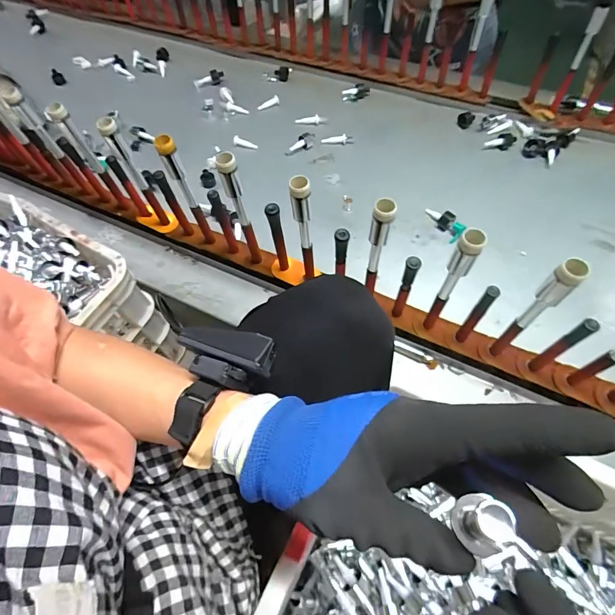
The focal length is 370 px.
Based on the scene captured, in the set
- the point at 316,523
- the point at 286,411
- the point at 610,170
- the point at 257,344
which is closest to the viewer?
the point at 316,523

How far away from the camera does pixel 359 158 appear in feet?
2.692

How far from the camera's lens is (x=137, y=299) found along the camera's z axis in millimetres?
607

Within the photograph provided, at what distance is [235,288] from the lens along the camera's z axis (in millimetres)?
664

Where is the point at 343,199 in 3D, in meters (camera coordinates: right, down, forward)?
(0.074, -0.220, 0.747)

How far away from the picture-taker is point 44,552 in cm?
16.1

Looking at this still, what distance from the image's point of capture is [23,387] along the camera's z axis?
21.6 cm

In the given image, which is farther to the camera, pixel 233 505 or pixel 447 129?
pixel 447 129

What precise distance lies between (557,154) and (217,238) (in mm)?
736

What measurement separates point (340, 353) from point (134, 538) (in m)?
0.221

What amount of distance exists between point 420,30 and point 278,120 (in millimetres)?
544

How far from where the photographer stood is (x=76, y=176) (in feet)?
2.355

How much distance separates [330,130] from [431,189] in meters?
0.291

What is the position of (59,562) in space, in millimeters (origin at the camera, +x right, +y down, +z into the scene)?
(-112, 115, 165)

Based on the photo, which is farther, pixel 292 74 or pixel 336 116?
pixel 292 74

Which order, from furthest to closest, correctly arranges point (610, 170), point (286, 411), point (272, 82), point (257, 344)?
point (272, 82), point (610, 170), point (257, 344), point (286, 411)

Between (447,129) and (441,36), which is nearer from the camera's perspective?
(447,129)

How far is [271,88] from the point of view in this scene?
0.992m

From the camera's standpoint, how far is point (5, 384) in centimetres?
21.1

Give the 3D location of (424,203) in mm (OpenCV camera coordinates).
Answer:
(239, -213, 747)

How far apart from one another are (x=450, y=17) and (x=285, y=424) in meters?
1.268

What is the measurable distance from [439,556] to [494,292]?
330 millimetres

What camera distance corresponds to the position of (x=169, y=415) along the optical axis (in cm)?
26.5
